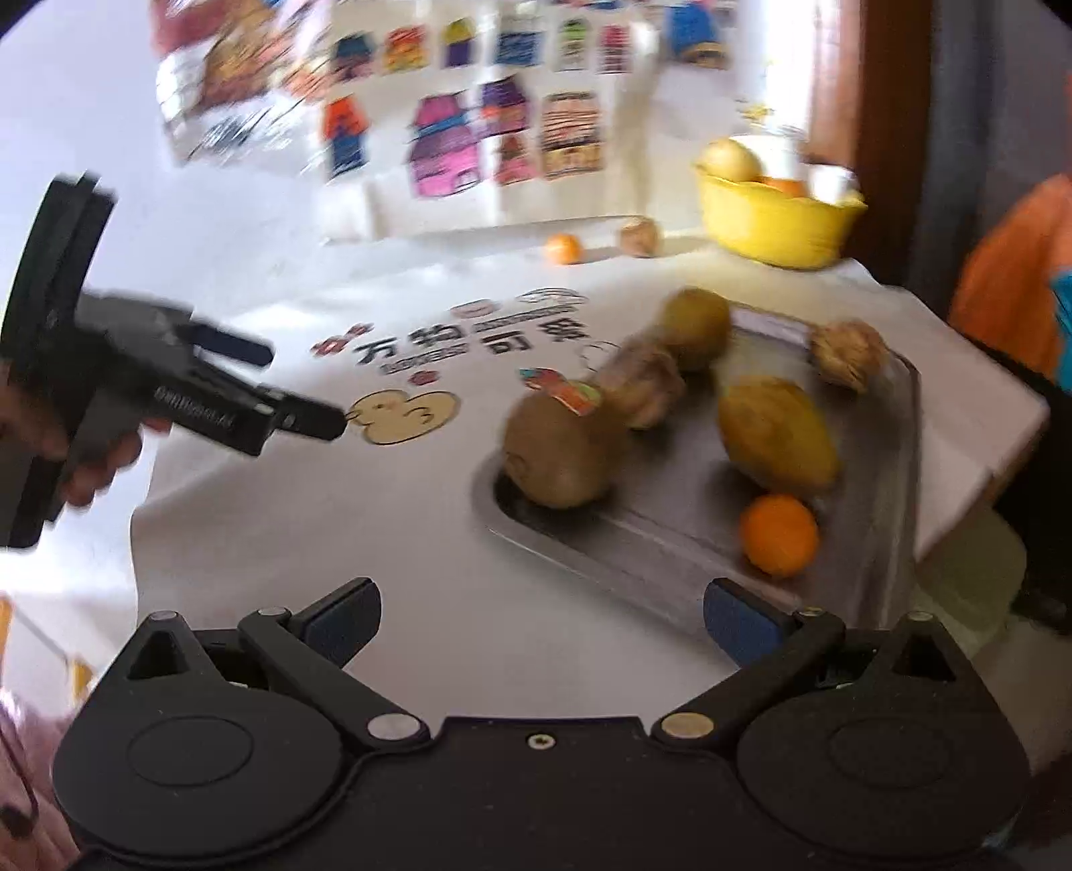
Query: How much is the width of the brown kiwi @ (563, 457)? I need it in millimetres. Roughly is fine.
Result: 54 mm
Query: Please tell me the depth of the metal tray as seen from the camera. I need it in millimetres. Roughly is fine.
Result: 222 mm
Query: Depth of the brown kiwi @ (563, 457) from the viewer? I need it in millimetres. Roughly is fine.
Result: 211 mm
Query: The yellow bowl — depth? I need it in millimetres. Roughly is fine.
Result: 441 mm
